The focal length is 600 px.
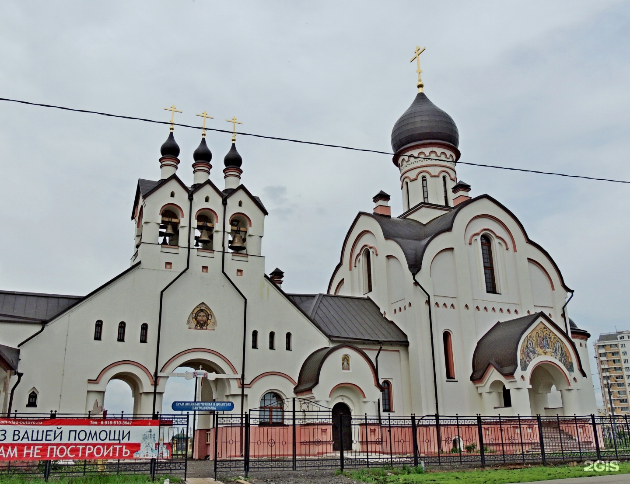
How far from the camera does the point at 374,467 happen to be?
41.9ft

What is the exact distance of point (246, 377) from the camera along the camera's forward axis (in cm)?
1717

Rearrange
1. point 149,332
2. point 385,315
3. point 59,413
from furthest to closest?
point 385,315, point 149,332, point 59,413

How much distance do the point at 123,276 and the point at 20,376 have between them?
3.59m

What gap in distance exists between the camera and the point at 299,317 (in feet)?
60.7

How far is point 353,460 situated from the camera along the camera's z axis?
44.2 ft

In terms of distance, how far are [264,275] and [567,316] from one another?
472 inches

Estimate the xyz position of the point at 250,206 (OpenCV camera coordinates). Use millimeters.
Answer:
(-2043, -1136, 19062)

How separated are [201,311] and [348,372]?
4561 millimetres

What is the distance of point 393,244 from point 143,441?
42.2ft

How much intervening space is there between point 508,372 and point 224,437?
8.63 metres

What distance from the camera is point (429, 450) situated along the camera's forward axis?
17.5m

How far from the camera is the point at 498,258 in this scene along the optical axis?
22094 mm

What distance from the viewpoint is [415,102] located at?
88.8ft

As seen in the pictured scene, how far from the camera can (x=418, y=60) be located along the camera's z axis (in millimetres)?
27625

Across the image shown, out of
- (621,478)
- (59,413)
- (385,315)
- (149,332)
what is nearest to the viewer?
(621,478)

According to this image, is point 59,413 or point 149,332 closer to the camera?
point 59,413

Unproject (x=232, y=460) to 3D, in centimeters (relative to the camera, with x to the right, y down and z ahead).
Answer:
(-188, 497, 1371)

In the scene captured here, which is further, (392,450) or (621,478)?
(392,450)

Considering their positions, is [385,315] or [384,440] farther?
[385,315]

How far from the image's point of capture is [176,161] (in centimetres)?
1941

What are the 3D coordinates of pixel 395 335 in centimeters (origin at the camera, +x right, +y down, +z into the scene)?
(269, 313, 2014)

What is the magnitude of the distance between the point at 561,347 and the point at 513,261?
4.09m
